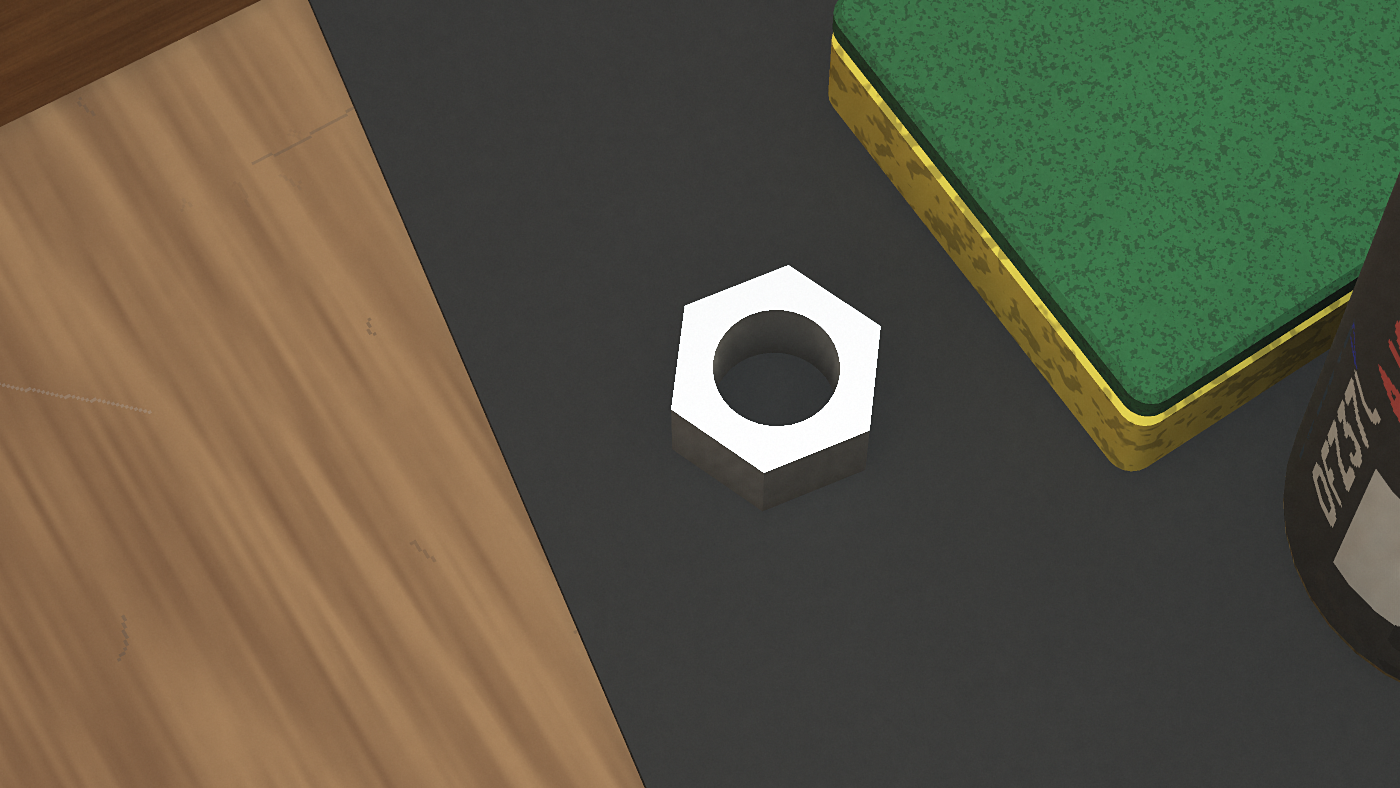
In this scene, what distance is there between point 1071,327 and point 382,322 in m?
0.094

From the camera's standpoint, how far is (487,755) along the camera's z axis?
452mm

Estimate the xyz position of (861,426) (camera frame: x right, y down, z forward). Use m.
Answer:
(0.021, 0.004, 0.452)

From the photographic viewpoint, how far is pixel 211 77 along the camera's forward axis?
491mm

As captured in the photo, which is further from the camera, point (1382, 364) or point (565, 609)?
point (565, 609)

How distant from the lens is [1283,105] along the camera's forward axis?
1.502ft

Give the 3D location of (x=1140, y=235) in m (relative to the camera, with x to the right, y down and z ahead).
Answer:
(0.056, -0.020, 0.450)

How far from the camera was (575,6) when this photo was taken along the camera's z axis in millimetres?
493

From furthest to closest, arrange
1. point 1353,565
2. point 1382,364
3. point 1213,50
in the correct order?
point 1213,50 > point 1353,565 > point 1382,364

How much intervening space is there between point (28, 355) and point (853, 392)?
0.112 metres

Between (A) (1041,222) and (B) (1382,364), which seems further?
(A) (1041,222)

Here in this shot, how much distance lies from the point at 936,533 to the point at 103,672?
4.32 inches

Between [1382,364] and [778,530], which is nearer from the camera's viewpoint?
[1382,364]

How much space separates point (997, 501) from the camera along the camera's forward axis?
1.519ft

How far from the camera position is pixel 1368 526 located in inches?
16.60

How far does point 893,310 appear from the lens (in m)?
0.474

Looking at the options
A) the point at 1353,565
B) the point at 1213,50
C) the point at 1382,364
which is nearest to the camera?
the point at 1382,364

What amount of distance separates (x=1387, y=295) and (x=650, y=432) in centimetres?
11.5

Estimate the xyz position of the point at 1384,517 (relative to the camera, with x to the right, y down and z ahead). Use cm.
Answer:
(8.1, 1.5, 41.6)

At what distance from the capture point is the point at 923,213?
1.558ft

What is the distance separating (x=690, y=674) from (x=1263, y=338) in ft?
0.278

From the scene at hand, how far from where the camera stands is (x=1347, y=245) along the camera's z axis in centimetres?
45.0
